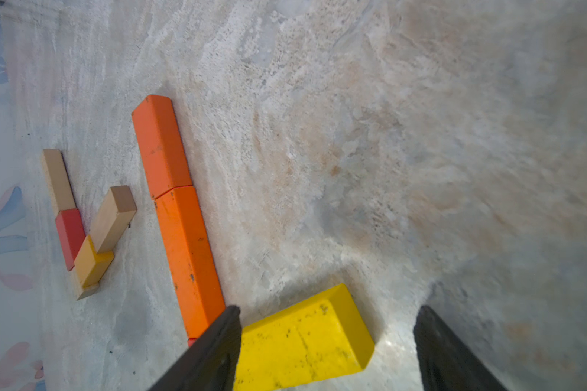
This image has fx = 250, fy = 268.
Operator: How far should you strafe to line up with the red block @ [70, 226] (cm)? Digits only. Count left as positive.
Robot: +29.2
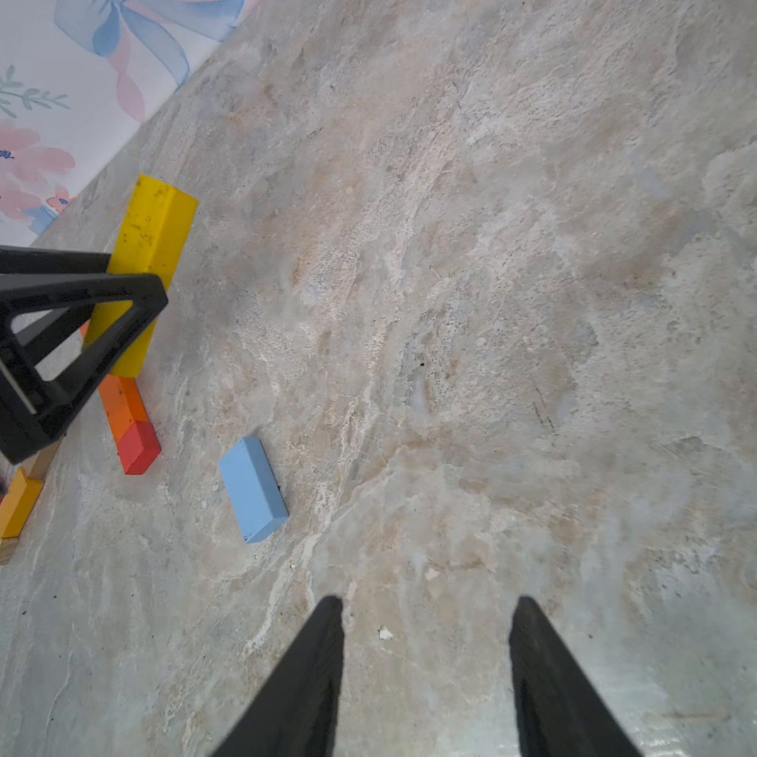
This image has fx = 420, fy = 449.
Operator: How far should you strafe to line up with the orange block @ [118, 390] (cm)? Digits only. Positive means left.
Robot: +27.8
